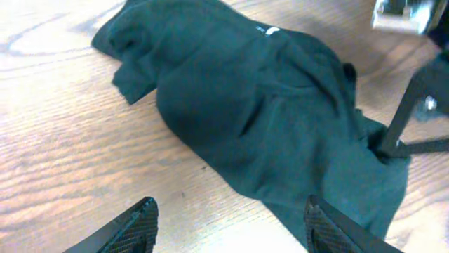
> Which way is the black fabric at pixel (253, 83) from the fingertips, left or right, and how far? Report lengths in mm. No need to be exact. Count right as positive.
+33
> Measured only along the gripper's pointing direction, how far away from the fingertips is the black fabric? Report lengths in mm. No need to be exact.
198
